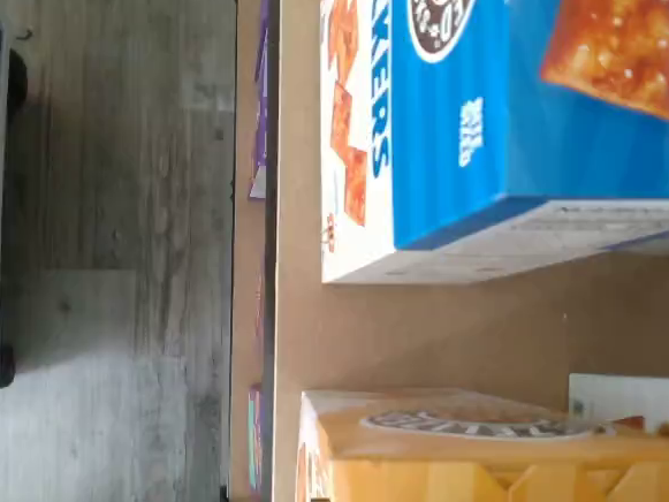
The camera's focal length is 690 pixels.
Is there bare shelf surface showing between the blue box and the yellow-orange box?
Yes, a stretch of bare tan shelf shows between them.

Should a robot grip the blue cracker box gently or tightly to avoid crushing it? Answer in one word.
Gently

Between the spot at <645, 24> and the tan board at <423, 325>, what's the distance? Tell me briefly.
About 22.0 cm.

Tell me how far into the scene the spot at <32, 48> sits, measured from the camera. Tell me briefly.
The camera is 102.5 cm from the spot at <32, 48>.

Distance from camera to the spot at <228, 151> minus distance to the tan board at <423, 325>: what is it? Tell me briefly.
by 72.5 cm

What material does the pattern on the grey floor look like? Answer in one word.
Wood

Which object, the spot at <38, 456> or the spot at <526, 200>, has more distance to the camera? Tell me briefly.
That's the spot at <38, 456>.

